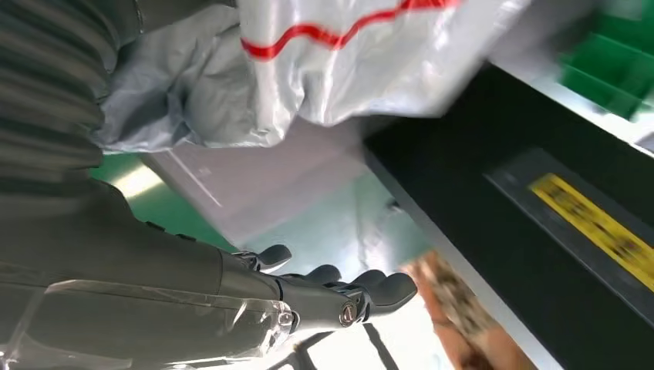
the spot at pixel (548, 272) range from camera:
0.189 metres.
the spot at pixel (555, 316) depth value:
0.177 metres.
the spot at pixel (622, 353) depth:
0.162 metres.
